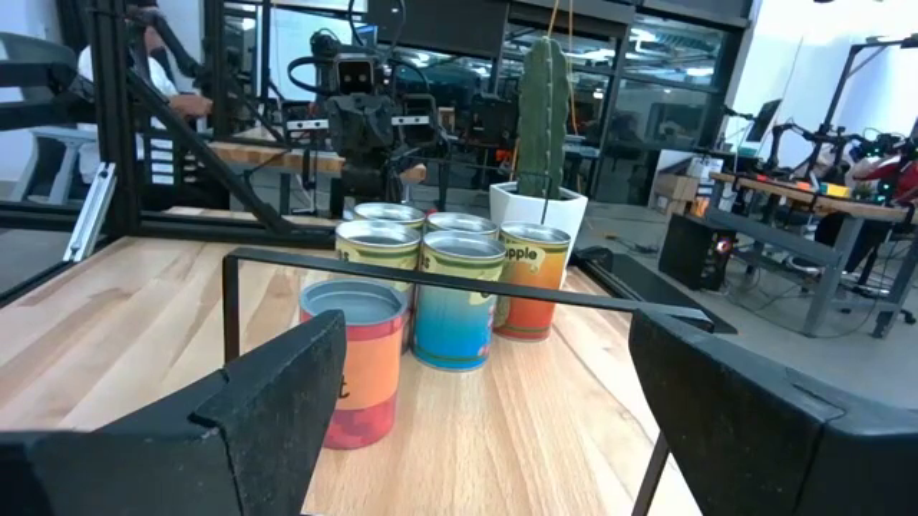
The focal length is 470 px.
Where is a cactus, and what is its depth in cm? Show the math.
Pixel: (547, 83)
Edge pixels: (535, 197), (550, 38)
Size in the image = √((550 − 535)² + (197 − 38)²) = 160 px
Actual size ≈ 20.4 cm
Depth = focal length × actual size / size in the image = 470 × 20.4 / 160 = 59.9 cm
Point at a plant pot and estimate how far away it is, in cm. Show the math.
Pixel: (514, 208)
Edge pixels: (491, 202), (578, 231)
Size in the image = √((578 − 491)² + (231 − 202)²) = 92 px
Actual size ≈ 13.0 cm
Depth = focal length × actual size / size in the image = 470 × 13.0 / 92 = 66.4 cm
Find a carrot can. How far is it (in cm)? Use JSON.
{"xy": [537, 244], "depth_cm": 42.2}
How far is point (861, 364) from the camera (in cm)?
251.7
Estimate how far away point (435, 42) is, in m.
4.327
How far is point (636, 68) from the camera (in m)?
4.921
